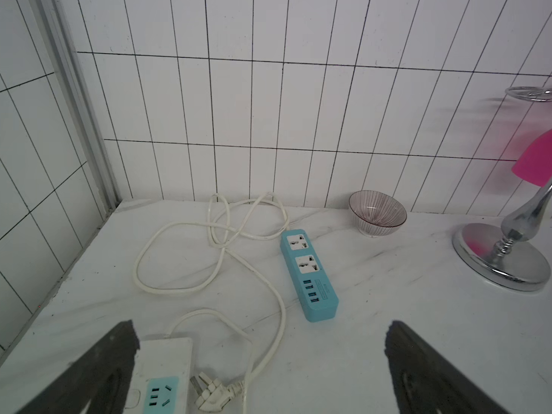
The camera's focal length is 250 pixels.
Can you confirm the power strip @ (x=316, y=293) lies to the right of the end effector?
Yes.

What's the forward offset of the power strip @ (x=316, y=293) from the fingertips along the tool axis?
21.3 cm.

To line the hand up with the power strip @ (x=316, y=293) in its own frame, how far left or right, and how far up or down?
9.3 cm to the right and 21.6 cm down.

